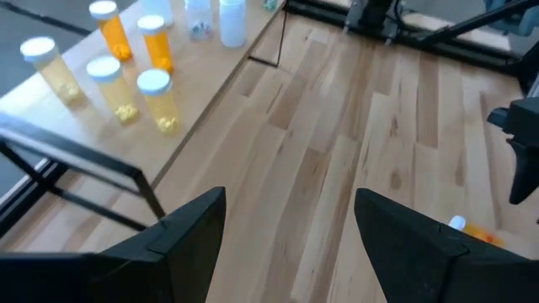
If the yellow bottle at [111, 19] moves to the left, does it get farther from the gripper?
a. Yes
b. No
a
Alignment check: must the white cap at [154, 83] move left or right in the picture to be in line with the fixed gripper?
a. left
b. right
b
Judging by the image, which way, down or up, should the white cap at [154, 83] go to reach the yellow bottle?
a. up
b. down
a
